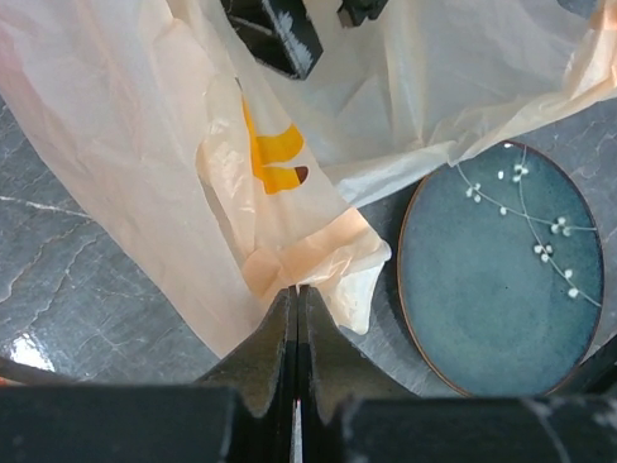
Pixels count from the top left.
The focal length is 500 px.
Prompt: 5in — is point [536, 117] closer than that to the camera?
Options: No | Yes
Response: No

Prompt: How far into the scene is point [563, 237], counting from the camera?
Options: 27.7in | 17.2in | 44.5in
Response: 17.2in

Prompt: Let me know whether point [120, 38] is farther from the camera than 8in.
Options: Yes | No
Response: No

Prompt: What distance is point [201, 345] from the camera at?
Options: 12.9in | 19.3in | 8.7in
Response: 12.9in

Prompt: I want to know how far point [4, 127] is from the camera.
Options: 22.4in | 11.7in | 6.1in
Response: 11.7in

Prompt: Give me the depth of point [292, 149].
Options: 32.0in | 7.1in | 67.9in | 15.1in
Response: 7.1in

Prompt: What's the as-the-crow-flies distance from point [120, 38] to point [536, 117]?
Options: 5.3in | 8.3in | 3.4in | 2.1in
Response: 8.3in

